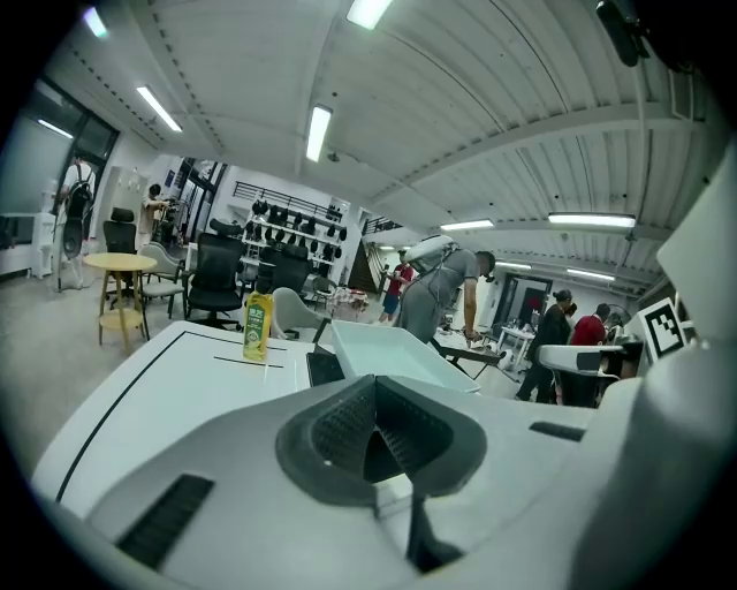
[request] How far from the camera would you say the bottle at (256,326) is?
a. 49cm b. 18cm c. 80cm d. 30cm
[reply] d.
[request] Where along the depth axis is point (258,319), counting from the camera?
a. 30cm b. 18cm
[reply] a.
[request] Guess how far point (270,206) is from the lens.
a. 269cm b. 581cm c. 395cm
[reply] a.
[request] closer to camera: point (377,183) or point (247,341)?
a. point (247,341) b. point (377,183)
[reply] a.
